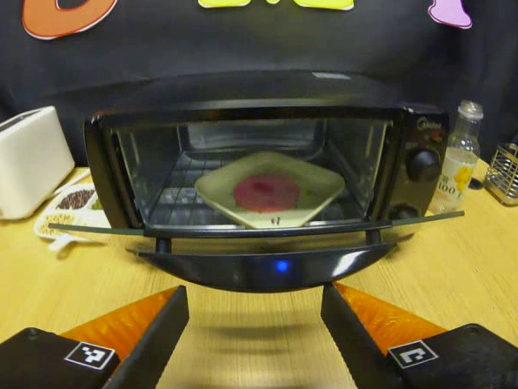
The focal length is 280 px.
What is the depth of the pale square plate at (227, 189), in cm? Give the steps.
Physical size ≈ 16.5 cm
Edges: (195, 190), (345, 190)
Size in the image = 345 - 195 = 150 px
Depth = focal length × physical size / size in the image = 280 × 16.5 / 150 = 30.8 cm
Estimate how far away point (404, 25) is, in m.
0.472
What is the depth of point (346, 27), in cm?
47.5
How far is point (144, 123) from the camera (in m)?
0.194
